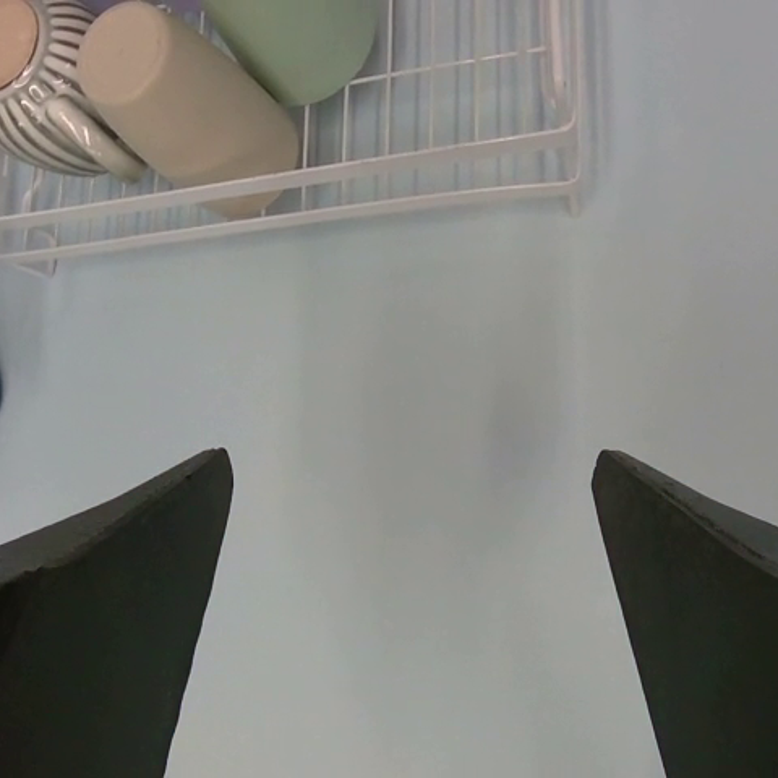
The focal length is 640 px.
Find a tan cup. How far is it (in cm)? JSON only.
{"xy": [179, 101], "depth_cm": 29.5}
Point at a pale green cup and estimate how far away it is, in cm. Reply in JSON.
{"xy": [302, 47], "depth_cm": 33.7}
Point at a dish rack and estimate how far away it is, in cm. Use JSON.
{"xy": [461, 112], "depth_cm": 39.4}
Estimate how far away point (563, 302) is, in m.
0.362
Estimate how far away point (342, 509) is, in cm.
38.9
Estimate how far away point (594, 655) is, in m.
0.337
